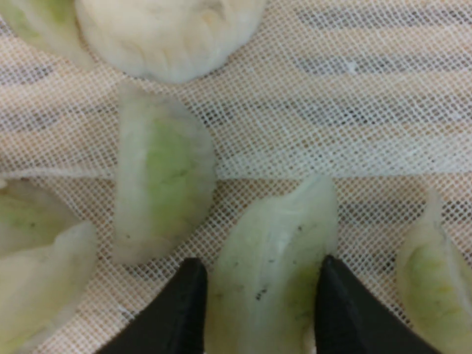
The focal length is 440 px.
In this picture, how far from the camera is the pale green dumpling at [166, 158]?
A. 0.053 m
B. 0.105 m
B
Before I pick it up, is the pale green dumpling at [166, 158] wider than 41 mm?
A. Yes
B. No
B
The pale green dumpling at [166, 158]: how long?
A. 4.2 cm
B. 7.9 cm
A
